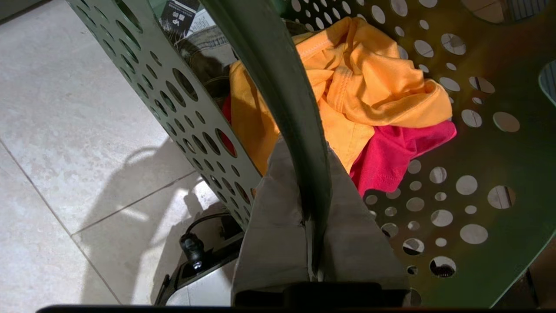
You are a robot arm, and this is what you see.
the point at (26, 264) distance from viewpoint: 0.578 m
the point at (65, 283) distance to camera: 0.606 m
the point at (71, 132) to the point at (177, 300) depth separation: 0.176 m
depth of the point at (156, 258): 0.649 m
